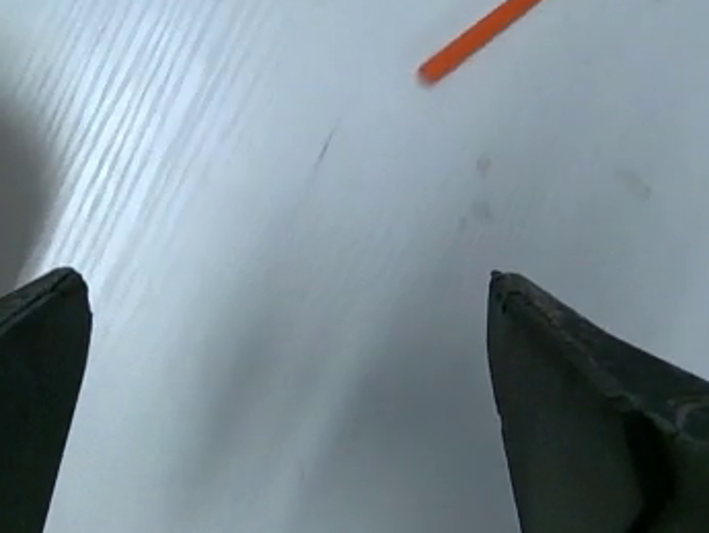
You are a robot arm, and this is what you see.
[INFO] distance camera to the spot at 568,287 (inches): 10.8
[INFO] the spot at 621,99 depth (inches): 10.8
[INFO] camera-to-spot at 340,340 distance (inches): 10.4
